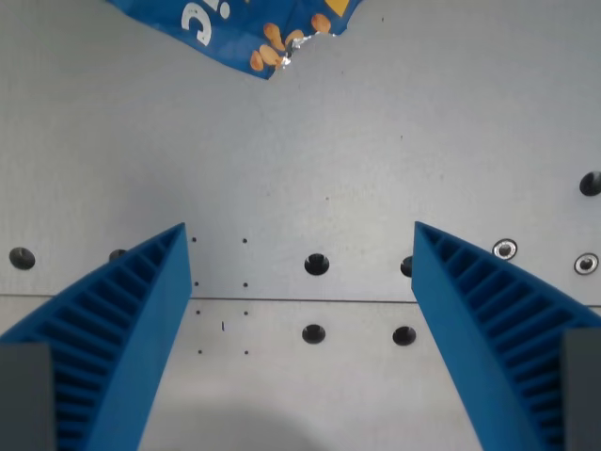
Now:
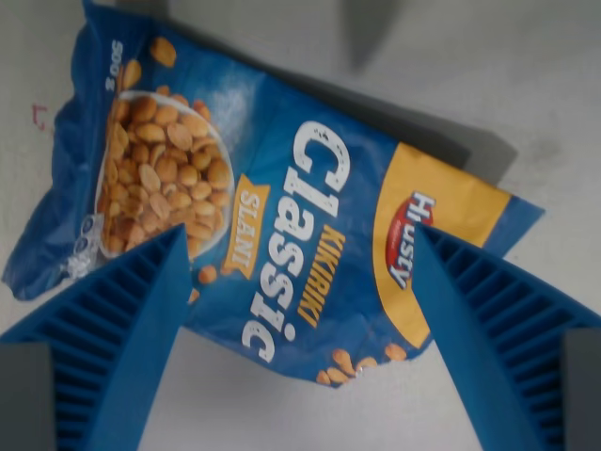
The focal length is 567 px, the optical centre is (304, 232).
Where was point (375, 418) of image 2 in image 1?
[311, 134]
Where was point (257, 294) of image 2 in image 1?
out of view
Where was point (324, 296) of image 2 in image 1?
out of view
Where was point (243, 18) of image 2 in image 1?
out of view
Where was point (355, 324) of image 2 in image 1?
out of view
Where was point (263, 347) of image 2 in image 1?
[201, 29]
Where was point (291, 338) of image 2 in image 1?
[225, 16]
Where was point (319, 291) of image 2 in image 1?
out of view
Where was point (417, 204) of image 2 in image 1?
out of view
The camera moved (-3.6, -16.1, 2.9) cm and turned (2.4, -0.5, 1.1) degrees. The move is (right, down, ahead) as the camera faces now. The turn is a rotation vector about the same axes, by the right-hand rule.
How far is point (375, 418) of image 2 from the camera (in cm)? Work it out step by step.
Same point in image 1: (311, 134)
Lens distortion: small
Without the rotation = (311, 134) rotated by (-2.4, 0.5, -1.1) degrees = (314, 158)
Parallax in y = 158 - 418 = -260 px
Pixels from centre = 158 - 232 = -74 px
Depth = (focal length * move down - pixels from centre * move ahead) / parallax = (567 * (-16.1) - (-74) * 2.9) / (-260) = (-9128.7 - (-214.6)) / (-260) = -8914.1 / (-260) = 34.3 cm
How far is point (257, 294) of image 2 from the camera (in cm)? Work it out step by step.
Same point in image 1: out of view, so can't triangulate
Depth ≈ 29.5 cm
